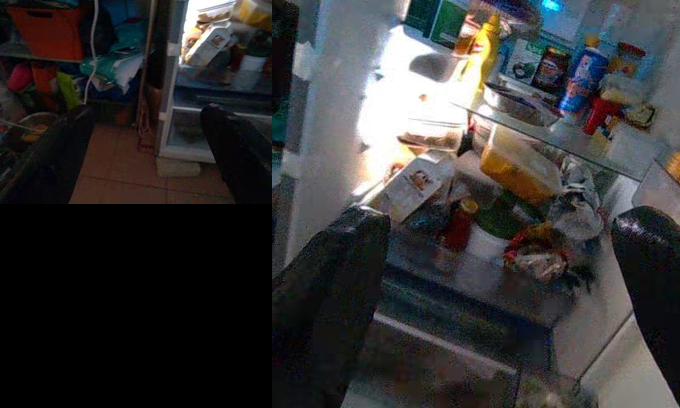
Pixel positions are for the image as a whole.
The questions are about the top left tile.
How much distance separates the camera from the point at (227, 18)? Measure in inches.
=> 22.6 inches
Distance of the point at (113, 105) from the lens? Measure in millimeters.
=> 877 millimeters
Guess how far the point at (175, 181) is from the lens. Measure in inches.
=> 32.4 inches
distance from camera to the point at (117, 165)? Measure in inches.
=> 34.2 inches
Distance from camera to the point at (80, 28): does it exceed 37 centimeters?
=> Yes
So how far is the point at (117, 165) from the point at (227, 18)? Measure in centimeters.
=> 77.6 centimeters
